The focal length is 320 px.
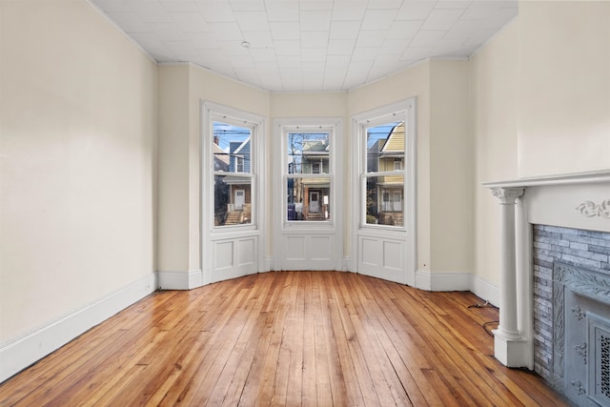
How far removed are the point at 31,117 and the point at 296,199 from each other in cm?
350

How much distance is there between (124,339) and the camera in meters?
2.64

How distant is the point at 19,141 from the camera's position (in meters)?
2.15

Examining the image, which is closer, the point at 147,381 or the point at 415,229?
the point at 147,381

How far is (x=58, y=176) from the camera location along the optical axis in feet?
8.14

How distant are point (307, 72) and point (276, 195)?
1874 mm

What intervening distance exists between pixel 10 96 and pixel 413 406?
3111 mm

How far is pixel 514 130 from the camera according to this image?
311cm

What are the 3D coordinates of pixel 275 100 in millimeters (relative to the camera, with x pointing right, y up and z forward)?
(-463, 1641, 5098)

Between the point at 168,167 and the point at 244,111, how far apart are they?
140 cm

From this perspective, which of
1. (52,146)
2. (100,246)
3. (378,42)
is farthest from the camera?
(378,42)

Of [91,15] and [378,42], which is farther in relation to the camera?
[378,42]

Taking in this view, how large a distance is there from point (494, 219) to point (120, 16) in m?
4.29

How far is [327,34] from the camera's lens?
3373mm

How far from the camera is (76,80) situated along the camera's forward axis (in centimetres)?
270

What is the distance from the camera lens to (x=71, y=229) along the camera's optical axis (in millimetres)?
2623

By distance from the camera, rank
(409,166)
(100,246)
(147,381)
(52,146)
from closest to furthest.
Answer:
(147,381) < (52,146) < (100,246) < (409,166)

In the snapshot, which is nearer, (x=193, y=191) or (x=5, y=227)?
(x=5, y=227)

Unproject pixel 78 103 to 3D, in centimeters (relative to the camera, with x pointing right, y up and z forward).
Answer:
(-192, 85, 271)

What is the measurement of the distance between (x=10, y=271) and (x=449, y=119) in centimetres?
441

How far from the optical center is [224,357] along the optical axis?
2.31 metres

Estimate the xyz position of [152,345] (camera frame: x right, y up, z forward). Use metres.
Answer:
(-1.20, -1.12, 2.52)

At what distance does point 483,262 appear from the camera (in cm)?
367
